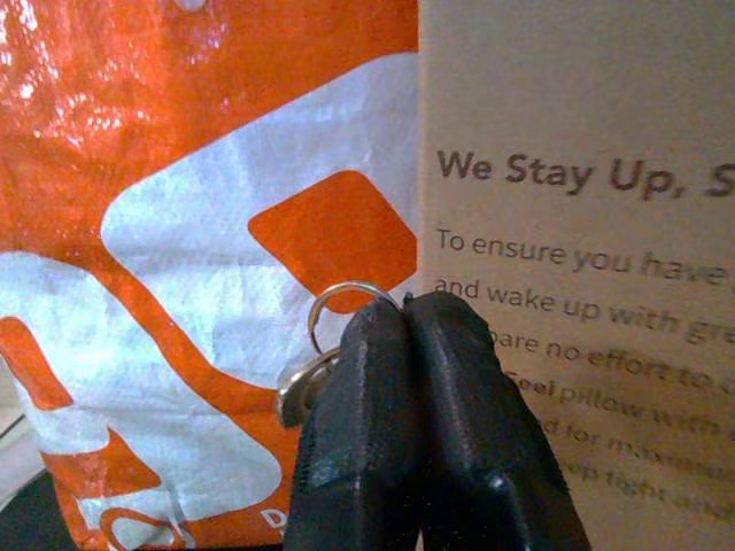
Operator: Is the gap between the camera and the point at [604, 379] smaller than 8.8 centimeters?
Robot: no
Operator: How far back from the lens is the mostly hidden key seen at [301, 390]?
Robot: about 10.3 centimeters
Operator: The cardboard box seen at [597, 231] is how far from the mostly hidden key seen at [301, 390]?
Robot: about 7.6 centimeters
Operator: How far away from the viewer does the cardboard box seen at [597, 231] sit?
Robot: about 10.5 centimeters
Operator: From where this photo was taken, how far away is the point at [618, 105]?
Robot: about 9.3 centimeters
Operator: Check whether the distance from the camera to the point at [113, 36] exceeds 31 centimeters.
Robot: no
